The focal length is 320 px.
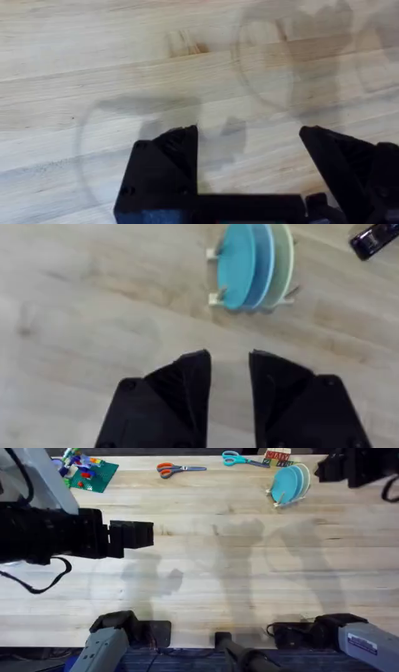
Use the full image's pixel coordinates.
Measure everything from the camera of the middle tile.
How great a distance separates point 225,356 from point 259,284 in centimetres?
12.3

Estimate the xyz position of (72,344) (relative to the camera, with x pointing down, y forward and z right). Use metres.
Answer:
(0.011, 0.431, -0.165)

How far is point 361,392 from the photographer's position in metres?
0.465

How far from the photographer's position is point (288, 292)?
0.469 m

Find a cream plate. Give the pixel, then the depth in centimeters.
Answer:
[283,262], 37.2 centimeters

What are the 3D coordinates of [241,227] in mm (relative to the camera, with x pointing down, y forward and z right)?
(-134, 385, 52)

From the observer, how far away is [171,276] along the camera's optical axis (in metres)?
0.457

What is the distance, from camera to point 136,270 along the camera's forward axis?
452 mm

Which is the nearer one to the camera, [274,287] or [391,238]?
[274,287]

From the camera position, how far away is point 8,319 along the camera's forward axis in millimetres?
427

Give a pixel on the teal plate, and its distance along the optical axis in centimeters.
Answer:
[237,264], 39.8 centimeters

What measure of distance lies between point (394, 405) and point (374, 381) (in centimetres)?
5.0

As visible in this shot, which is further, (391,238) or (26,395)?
(391,238)

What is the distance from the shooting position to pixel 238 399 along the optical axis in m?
0.444

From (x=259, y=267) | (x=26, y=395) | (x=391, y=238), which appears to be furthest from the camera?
(x=391, y=238)

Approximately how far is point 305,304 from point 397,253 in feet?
0.637

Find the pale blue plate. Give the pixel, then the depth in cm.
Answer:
[262, 262], 37.0 cm

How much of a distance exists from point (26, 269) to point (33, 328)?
0.264 feet

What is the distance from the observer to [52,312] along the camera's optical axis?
1.422 feet

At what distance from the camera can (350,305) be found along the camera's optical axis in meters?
0.482
